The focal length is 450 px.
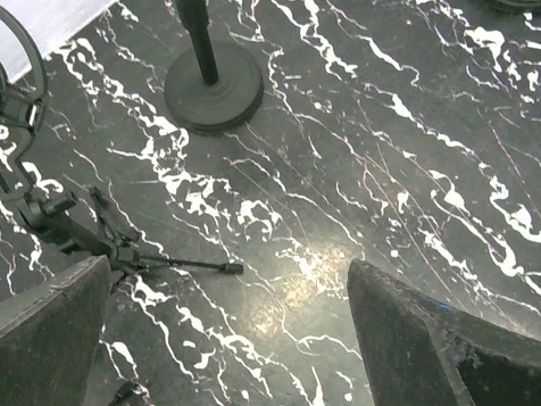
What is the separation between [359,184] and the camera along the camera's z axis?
45.3 cm

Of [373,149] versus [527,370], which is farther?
[373,149]

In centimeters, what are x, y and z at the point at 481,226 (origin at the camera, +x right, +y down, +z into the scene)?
(19.8, 2.3, 43.4)

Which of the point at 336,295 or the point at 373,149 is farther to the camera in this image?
the point at 373,149

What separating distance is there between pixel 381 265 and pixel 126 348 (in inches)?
10.00

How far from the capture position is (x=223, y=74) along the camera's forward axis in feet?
1.63

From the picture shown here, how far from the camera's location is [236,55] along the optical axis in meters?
0.50

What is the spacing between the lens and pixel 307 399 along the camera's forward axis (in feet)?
1.28

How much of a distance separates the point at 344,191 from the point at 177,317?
205mm

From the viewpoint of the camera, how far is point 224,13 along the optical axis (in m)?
0.53

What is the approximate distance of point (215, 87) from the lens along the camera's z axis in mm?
491

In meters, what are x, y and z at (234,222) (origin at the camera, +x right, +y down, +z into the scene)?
(-0.037, 0.019, 0.447)

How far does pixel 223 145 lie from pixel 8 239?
251 millimetres

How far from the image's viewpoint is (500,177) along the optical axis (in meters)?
0.45

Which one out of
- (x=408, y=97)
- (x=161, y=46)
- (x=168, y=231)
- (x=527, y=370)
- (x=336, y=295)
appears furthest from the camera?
(x=161, y=46)

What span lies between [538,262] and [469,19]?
0.27 meters

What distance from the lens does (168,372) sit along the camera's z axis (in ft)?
1.32

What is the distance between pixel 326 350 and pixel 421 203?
0.17 m

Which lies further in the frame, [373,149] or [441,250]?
[373,149]

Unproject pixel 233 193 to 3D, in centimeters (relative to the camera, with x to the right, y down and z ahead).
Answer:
(-3.8, -0.9, 45.6)

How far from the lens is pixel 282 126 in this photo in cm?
47.8

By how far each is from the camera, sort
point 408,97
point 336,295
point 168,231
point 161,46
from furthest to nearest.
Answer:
point 161,46 → point 408,97 → point 168,231 → point 336,295

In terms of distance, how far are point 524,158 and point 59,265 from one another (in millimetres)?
476
